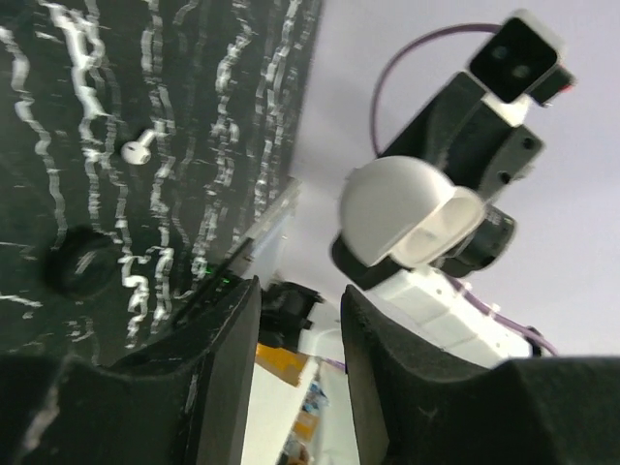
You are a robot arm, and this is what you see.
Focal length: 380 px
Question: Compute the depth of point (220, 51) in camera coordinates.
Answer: Looks like 33.2 centimeters.

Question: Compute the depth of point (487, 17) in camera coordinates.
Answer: Looks like 48.6 centimeters.

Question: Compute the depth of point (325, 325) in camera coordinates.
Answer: Looks like 49.7 centimeters.

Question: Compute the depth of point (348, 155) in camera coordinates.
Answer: Looks like 65.8 centimeters.

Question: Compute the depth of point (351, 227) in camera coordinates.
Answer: Looks like 15.5 centimeters.

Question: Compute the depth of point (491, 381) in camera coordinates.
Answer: Looks like 3.6 centimeters.

